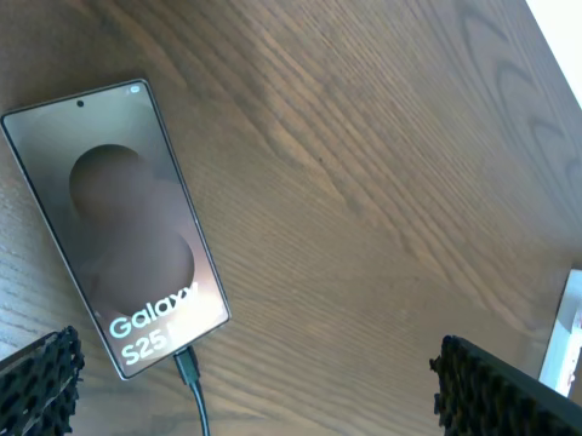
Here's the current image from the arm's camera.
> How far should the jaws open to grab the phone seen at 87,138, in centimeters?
7.8 centimeters
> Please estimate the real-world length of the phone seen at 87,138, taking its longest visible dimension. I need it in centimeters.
16.0 centimeters
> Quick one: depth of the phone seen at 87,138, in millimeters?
210 millimeters
